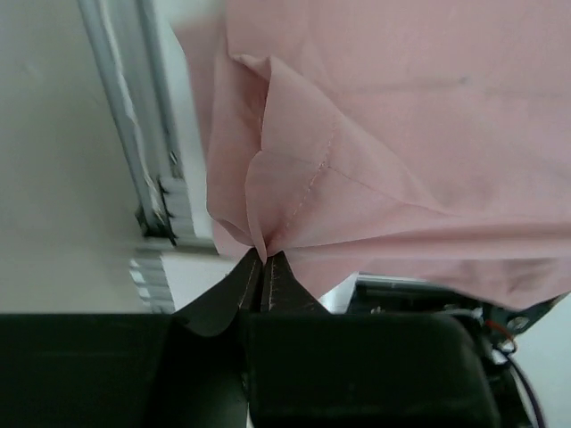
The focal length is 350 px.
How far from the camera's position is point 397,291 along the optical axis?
0.35 metres

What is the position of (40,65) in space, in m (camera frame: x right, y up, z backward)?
(-0.135, 0.086, -0.197)

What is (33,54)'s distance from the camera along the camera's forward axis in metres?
0.19

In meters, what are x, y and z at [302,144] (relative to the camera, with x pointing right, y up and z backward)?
(0.012, 0.038, -0.186)

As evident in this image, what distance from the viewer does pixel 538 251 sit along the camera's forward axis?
0.777ft

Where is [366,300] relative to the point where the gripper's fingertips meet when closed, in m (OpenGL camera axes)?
(0.096, -0.070, -0.214)

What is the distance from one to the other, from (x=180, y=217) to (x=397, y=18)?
0.761 feet

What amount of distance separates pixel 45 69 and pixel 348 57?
0.17 meters

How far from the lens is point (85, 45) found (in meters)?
0.23

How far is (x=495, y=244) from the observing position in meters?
0.24

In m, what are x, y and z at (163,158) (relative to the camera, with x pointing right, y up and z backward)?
(-0.092, 0.047, -0.279)

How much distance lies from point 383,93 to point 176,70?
123 millimetres

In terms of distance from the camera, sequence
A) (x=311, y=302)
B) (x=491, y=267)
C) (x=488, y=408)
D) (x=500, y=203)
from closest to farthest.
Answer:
(x=488, y=408) → (x=311, y=302) → (x=500, y=203) → (x=491, y=267)

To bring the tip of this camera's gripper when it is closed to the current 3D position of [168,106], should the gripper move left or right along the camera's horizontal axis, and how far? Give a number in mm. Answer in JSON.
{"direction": "left", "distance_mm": 68}

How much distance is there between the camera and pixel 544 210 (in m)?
0.23

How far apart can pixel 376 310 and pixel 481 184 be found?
19.5 centimetres

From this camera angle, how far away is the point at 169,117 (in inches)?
9.45

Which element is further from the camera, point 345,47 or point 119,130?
point 119,130

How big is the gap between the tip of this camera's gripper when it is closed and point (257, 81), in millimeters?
104

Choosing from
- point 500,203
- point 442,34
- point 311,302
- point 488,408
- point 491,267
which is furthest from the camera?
point 491,267

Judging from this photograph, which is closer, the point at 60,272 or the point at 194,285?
the point at 60,272

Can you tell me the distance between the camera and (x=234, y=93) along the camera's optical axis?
0.641ft

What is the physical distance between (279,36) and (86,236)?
19.5cm

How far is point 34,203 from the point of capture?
20.1 cm

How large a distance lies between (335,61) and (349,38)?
0.52 inches

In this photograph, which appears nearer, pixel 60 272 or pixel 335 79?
pixel 335 79

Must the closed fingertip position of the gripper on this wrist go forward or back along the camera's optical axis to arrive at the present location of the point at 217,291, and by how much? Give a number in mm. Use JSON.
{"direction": "back", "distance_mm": 53}
